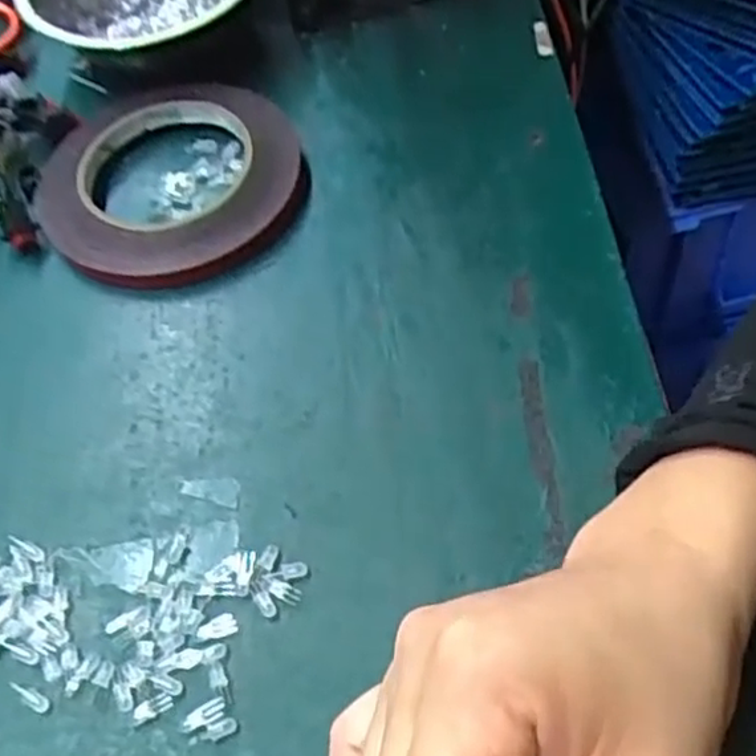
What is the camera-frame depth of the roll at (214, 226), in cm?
40.2
